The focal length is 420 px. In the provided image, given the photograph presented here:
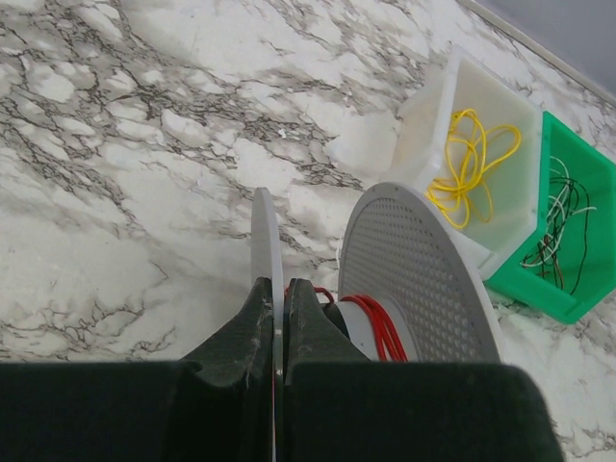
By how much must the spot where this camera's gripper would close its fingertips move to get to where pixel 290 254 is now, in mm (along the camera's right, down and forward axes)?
(-7, -2, 187)

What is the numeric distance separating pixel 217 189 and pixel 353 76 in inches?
7.78

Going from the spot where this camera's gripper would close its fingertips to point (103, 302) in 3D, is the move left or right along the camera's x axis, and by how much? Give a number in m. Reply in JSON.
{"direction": "left", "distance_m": 0.125}

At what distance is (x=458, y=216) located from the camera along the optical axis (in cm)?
42.3

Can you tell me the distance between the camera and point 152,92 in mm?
322

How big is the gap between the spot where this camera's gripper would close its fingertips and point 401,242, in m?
0.063

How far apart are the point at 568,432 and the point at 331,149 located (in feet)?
1.230

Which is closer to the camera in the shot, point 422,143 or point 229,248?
point 229,248

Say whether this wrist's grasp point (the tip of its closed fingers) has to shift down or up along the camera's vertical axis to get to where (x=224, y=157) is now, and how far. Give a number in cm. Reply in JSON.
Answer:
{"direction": "up", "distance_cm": 7.9}

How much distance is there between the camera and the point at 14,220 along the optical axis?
0.258 m

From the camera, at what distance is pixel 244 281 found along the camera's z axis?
12.34 inches

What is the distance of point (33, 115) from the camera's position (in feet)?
0.917

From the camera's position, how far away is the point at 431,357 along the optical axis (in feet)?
0.530

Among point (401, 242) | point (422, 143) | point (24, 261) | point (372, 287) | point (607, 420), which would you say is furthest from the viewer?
point (607, 420)

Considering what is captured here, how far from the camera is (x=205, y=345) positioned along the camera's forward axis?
0.286 feet

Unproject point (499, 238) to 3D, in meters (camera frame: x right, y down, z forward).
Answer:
(0.174, 0.006, 0.377)

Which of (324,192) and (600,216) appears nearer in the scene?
(324,192)

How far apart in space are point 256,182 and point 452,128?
0.222m

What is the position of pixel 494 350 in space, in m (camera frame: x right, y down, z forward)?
(0.058, 0.037, 0.129)

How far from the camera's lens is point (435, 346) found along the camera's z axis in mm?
159

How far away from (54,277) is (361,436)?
0.281 m

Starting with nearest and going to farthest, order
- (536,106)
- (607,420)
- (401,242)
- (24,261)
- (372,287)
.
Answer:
(401,242)
(372,287)
(24,261)
(536,106)
(607,420)

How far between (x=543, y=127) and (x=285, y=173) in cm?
26.2

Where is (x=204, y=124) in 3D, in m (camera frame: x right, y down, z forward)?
(-0.083, -0.085, 0.334)

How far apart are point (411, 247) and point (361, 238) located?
46mm

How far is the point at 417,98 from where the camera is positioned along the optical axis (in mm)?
407

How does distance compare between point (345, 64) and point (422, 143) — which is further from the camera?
point (345, 64)
